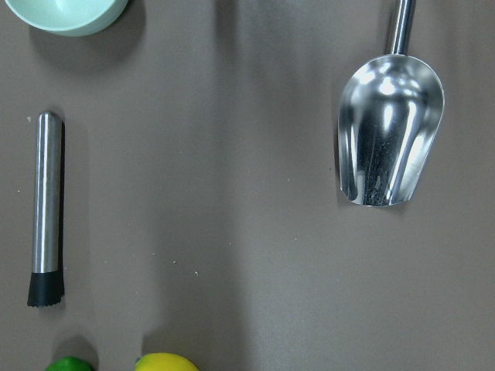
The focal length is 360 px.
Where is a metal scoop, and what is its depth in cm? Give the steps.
Location: (390, 110)
Opposite edges: (345, 87), (440, 122)
Span in the image = sqrt((440 - 345)^2 + (122 - 87)^2) = 101 px
Real span ≈ 9.4 cm
Depth = focal length * real span / span in the image = 360 * 9.4 / 101 = 33.5 cm
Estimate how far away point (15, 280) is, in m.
0.399
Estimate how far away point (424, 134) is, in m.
0.342
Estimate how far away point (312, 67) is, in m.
0.380
